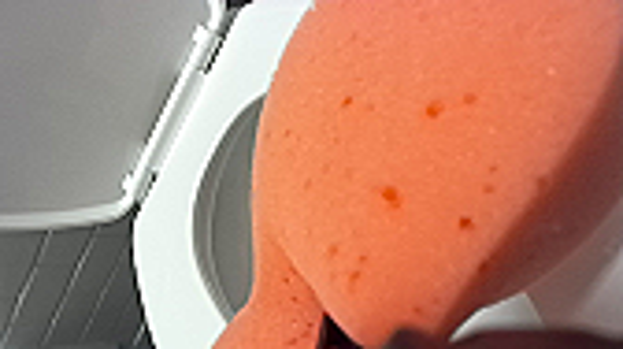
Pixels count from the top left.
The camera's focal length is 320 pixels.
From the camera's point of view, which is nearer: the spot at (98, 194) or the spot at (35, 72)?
The spot at (35, 72).
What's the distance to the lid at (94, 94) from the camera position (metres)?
Approximately 0.339 meters.
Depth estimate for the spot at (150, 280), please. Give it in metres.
Approximately 0.342 meters.
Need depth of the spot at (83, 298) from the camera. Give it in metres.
Approximately 0.769 meters.
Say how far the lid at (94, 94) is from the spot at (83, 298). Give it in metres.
Approximately 0.649 meters.
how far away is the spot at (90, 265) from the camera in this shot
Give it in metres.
Approximately 0.741 meters.
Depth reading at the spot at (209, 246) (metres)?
Approximately 0.353 meters.
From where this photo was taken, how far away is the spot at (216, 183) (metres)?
Approximately 0.359 meters.
